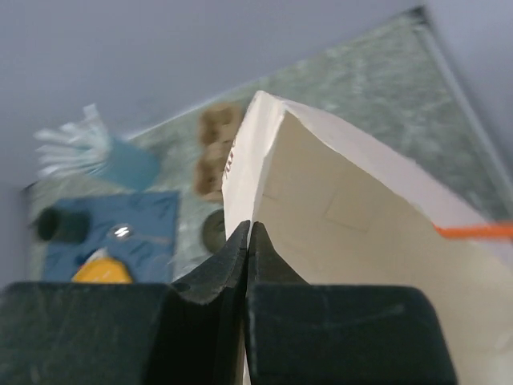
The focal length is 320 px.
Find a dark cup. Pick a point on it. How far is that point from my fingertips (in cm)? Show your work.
Where the fingertips would meet: pixel (251, 229), depth ≈ 14.9 cm
Dark cup: pixel (58, 224), depth ≈ 79.5 cm
Forward = object depth - fingertip depth = 79.5 - 14.9 = 64.6 cm
Right of the fingertips ≈ -51.5 cm
Down from the fingertips ≈ 6.9 cm
Distance = √(forward² + right² + down²) = √(64.6² + (-51.5)² + 6.9²) = 82.9 cm
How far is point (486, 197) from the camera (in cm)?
52.1
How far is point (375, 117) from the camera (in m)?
0.62
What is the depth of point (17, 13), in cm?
49.5
